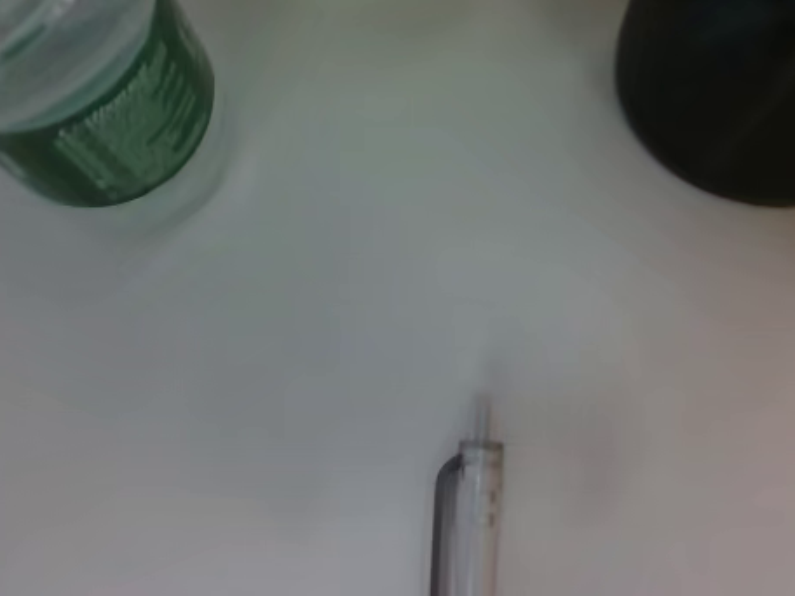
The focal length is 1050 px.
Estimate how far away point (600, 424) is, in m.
0.263
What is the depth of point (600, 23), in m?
0.301
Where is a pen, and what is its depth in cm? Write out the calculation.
Position in the image: (466, 516)
Opposite edges: (434, 494), (503, 500)
Size in pixels = √((503 - 434)² + (500 - 494)²) = 69 px
True size ≈ 1.7 cm
Distance from the camera = focal length × true size / size in pixels = 1050 × 1.7 / 69 = 25.9 cm
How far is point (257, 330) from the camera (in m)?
0.281
